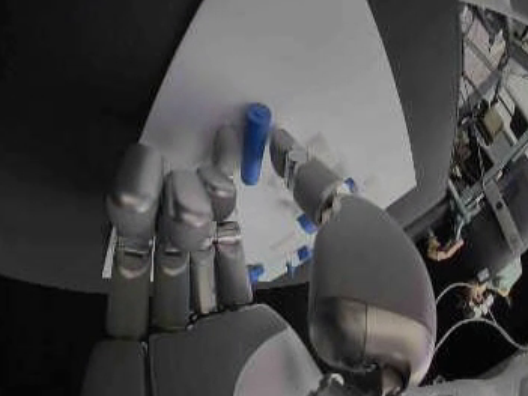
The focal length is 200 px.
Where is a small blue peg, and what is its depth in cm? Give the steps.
Location: (256, 145)
Opposite edges: (254, 184), (258, 103)
Size in pixels = sqrt((258 - 254)^2 + (184 - 103)^2) = 81 px
Physical size: about 5.1 cm
Depth = focal length * physical size / size in pixels = 200 * 5.1 / 81 = 12.6 cm
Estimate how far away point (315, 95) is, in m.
0.120
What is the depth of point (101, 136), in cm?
11.0
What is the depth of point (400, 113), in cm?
14.4
